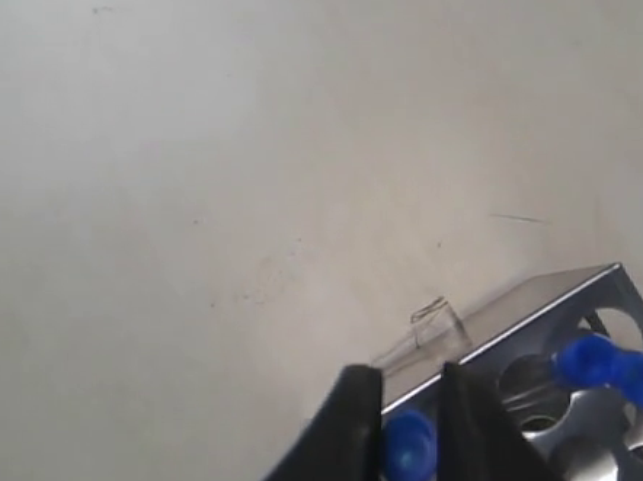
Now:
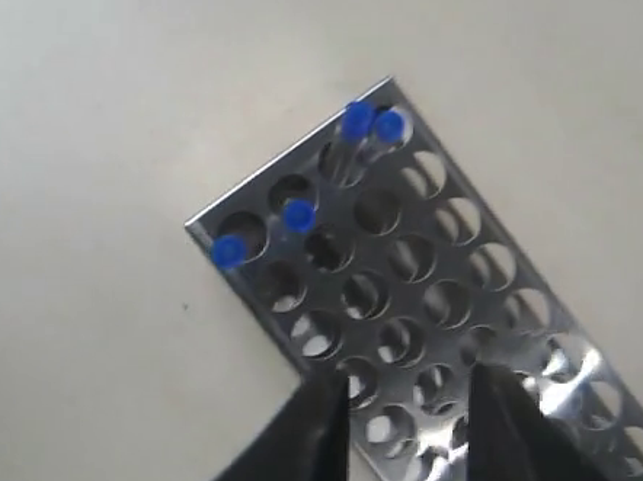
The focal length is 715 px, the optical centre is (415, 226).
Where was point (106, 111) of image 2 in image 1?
[206, 224]
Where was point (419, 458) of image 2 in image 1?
out of view
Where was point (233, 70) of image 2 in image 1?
[377, 183]
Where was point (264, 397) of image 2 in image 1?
out of view
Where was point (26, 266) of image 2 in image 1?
[72, 429]
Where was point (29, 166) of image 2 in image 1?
[96, 290]
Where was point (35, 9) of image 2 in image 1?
[134, 79]
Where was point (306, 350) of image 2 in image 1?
out of view
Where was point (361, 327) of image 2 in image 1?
out of view
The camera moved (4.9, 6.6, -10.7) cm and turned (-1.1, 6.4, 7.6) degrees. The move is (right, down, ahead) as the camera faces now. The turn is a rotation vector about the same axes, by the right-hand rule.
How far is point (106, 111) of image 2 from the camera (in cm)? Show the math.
Match in image 1: (206, 224)
Lens distortion: small
Without the rotation = (206, 224) rotated by (1.1, -6.4, -7.6) degrees = (117, 244)
Shift in y = 244 - 111 = 133 px
Pixels from centre = 244 - 226 = 18 px
Depth = (focal length * move down - pixels from centre * move ahead) / shift = (715 * 6.6 - 18 * (-10.7)) / 133 = (4719 - (-192.6)) / 133 = 4911.6 / 133 = 36.9 cm
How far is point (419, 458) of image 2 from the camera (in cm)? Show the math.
Match in image 1: out of view, so can't triangulate
Depth ≈ 30.5 cm
